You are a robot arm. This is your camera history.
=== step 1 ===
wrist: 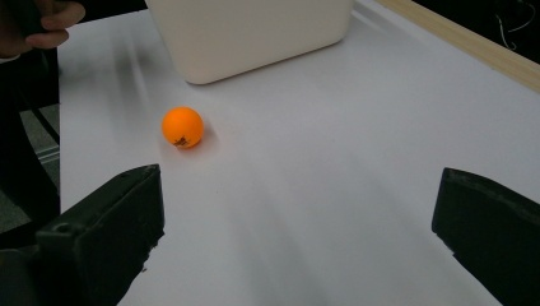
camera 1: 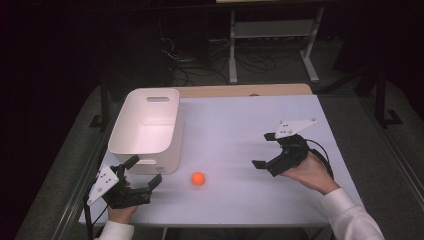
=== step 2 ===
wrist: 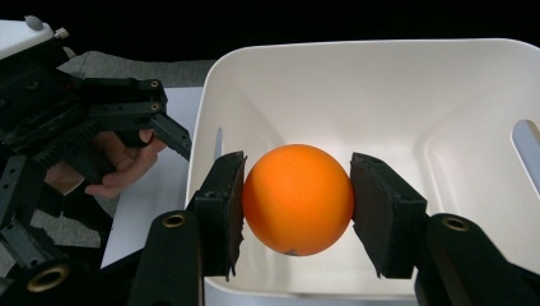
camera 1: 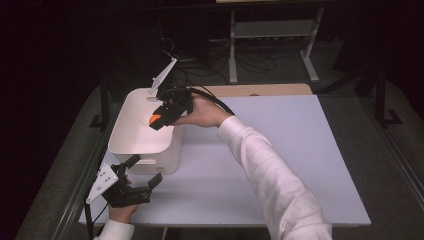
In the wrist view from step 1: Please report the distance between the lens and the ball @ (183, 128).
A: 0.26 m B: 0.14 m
A
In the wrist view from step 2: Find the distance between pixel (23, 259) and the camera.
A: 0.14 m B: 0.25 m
A
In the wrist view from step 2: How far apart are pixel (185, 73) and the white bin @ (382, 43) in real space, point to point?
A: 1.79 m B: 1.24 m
B
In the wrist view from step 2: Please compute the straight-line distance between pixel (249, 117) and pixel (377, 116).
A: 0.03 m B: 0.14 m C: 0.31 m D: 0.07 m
B
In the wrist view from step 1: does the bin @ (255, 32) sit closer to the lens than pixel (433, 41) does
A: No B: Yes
B
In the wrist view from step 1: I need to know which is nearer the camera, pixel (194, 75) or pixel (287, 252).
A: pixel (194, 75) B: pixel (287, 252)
B
